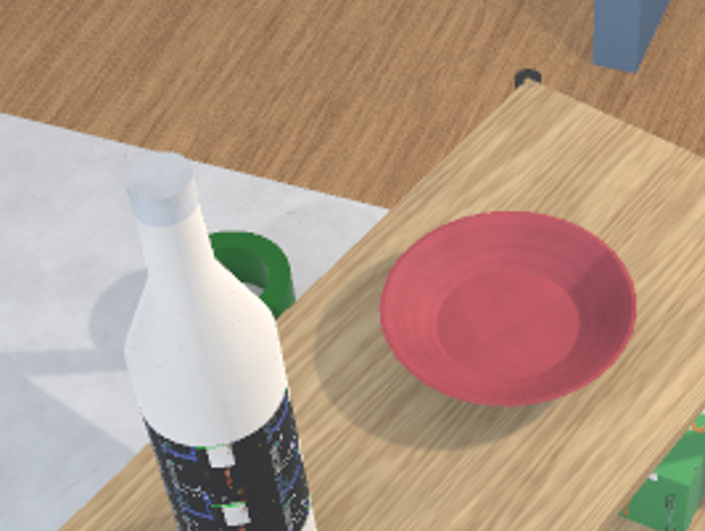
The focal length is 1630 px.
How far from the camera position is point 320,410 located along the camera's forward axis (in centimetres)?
99.7

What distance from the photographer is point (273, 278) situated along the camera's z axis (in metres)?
1.409

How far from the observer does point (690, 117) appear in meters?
2.514

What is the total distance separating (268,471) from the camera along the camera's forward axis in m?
0.832

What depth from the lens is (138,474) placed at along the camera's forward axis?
97.7cm

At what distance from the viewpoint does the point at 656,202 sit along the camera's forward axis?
3.568 ft

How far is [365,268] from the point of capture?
3.516 feet

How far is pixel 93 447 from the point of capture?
1364 mm

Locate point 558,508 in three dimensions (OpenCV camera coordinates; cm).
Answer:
(11.9, 14.0, 93.4)

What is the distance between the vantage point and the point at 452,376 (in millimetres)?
991
